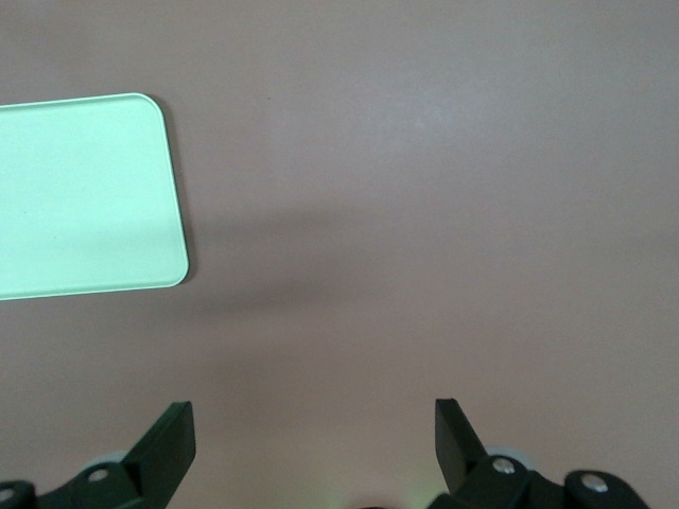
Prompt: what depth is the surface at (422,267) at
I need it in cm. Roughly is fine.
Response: 59 cm.

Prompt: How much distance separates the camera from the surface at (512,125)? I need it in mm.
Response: 539 mm.

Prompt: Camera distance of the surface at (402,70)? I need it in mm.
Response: 527 mm.

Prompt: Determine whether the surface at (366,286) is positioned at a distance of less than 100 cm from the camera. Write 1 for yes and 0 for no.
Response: 1

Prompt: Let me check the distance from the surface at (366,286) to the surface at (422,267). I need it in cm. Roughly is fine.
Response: 8 cm.

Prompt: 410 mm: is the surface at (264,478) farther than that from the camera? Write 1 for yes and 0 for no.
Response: 1

